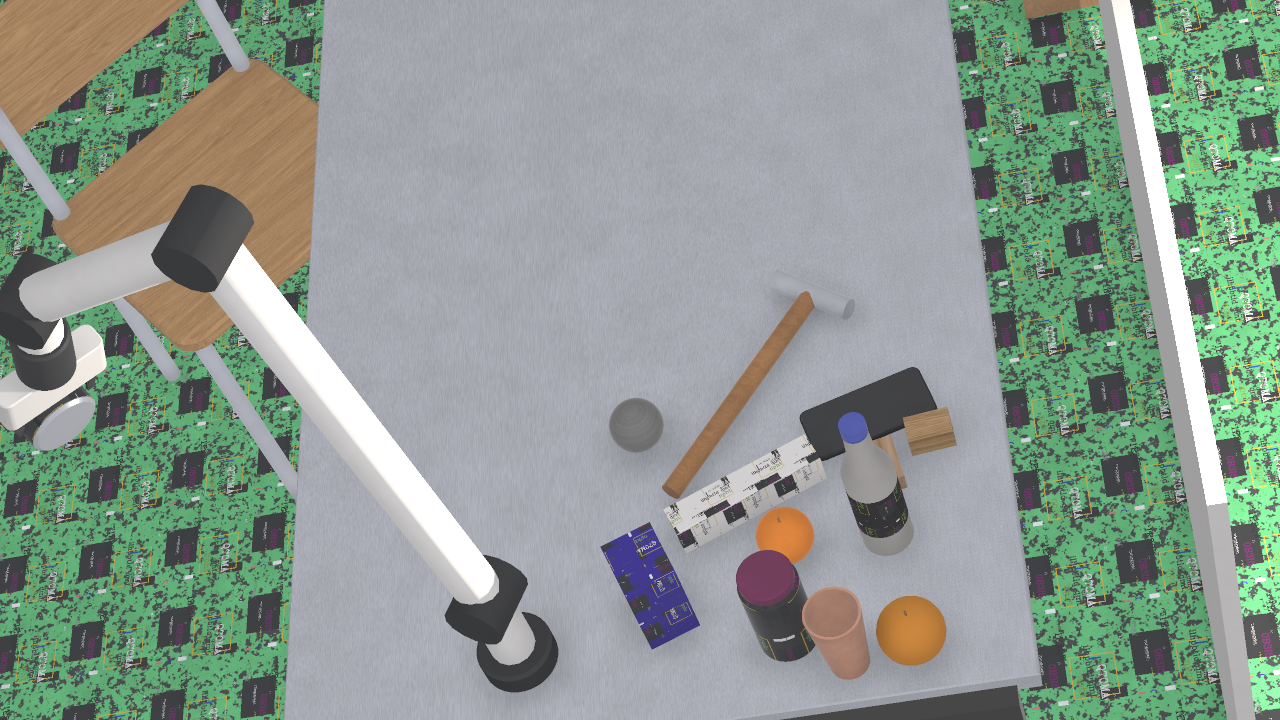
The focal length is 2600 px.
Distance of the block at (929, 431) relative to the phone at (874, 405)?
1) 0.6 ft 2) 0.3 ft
2
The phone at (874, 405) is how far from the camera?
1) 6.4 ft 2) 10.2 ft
2
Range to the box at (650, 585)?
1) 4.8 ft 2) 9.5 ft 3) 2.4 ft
2
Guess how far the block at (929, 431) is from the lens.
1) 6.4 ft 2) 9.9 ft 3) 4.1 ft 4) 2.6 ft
2
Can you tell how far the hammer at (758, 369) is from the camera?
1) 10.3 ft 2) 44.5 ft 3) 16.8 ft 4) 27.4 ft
1
